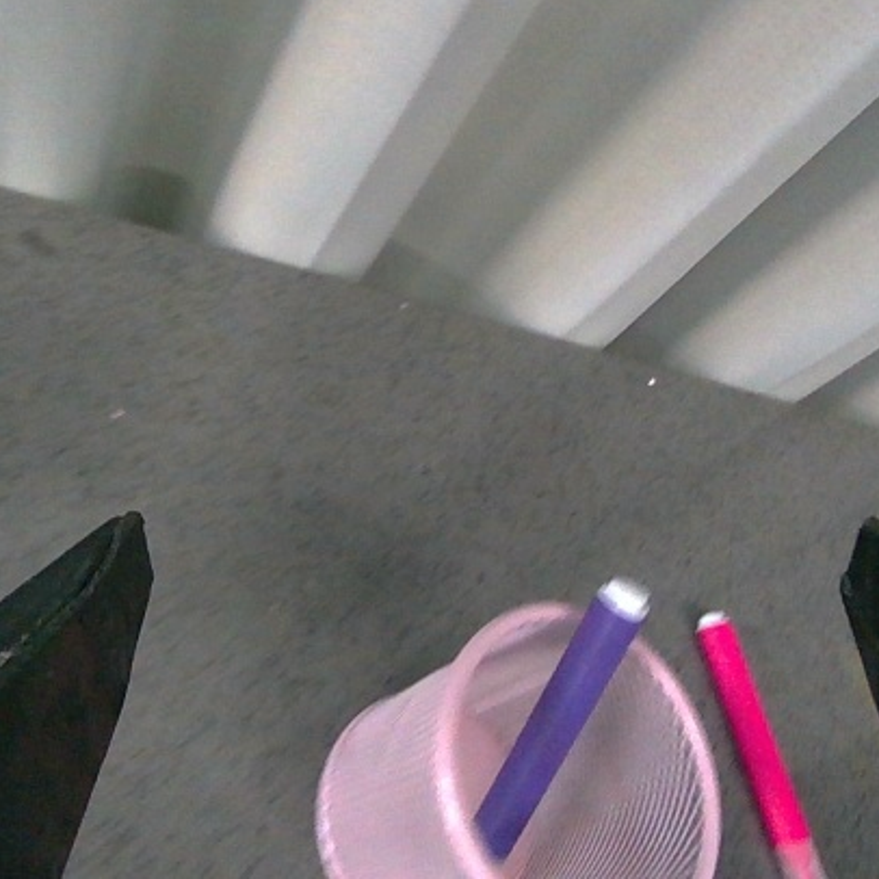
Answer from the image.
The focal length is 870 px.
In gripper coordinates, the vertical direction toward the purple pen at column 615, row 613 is down.
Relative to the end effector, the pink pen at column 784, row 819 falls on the right.
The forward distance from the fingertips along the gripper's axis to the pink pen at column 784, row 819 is 14.0 centimeters.
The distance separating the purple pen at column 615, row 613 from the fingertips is 15.1 centimeters.
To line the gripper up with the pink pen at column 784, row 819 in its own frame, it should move 15.0 centimeters right and 27.4 centimeters down.
